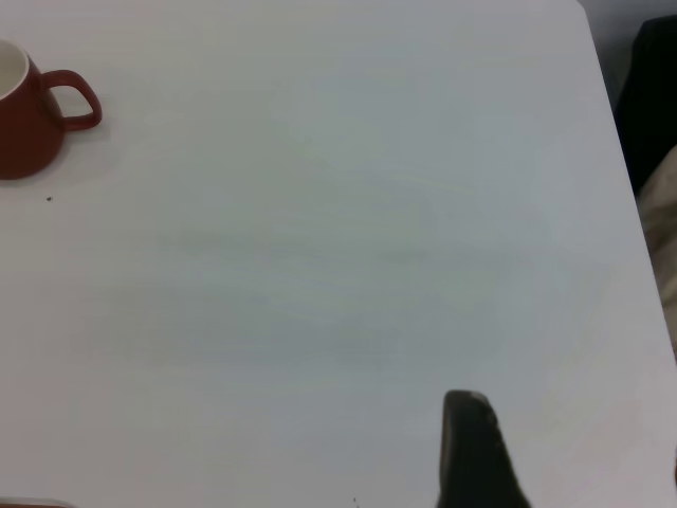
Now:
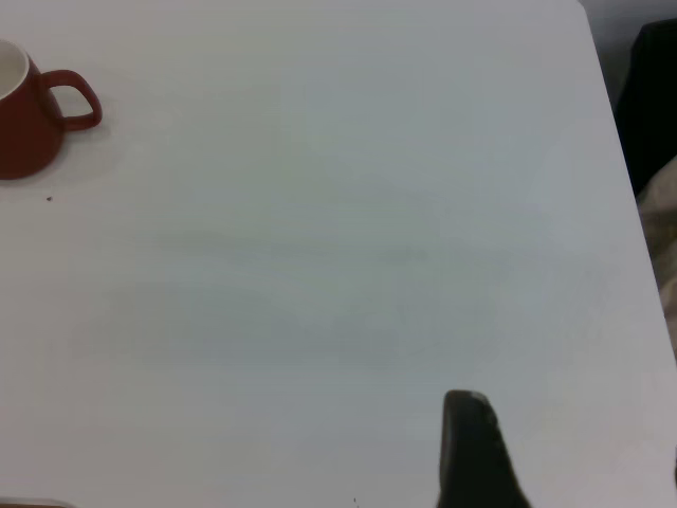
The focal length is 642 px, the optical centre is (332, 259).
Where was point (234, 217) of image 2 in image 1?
[233, 217]
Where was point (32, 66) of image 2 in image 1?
[32, 66]
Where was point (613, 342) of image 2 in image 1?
[611, 340]
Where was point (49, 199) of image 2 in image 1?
[48, 199]
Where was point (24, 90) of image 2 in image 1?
[24, 90]
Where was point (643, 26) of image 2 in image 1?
[644, 23]
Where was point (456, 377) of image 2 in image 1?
[454, 378]
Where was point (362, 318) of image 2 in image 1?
[361, 317]
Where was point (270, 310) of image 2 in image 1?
[269, 309]
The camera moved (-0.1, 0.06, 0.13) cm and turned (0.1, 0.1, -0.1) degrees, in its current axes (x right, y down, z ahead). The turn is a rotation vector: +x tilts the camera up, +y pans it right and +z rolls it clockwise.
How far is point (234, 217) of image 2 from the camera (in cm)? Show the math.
Match in image 1: (233, 217)
Lens distortion: small
With the camera's turn undone = (233, 217) rotated by (-0.1, -0.1, 0.1) degrees = (232, 218)
Disparity in x = 232 - 234 = -2 px, too small to triangulate
Estimated depth ≈ 53.6 cm
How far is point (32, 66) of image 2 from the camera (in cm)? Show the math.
Match in image 1: (32, 66)
Lens distortion: small
With the camera's turn undone = (32, 66) rotated by (-0.1, -0.1, 0.1) degrees = (31, 67)
Disparity in x = 31 - 32 = -1 px, too small to triangulate
Estimated depth ≈ 49.2 cm
